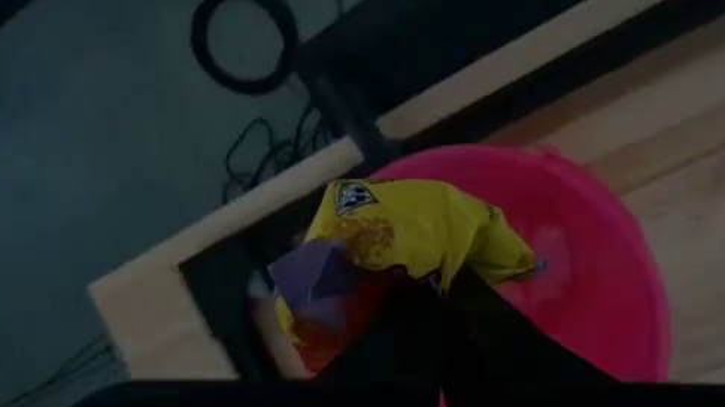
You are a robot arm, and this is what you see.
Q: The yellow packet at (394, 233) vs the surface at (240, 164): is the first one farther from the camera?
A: no
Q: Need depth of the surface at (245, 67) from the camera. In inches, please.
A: Roughly 50.0 inches.
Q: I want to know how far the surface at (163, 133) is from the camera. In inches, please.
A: It's about 54.8 inches away.
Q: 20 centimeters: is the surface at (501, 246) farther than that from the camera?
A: no
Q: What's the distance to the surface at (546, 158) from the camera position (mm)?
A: It's about 173 millimeters away.
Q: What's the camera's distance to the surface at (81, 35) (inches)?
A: 57.2 inches, roughly.
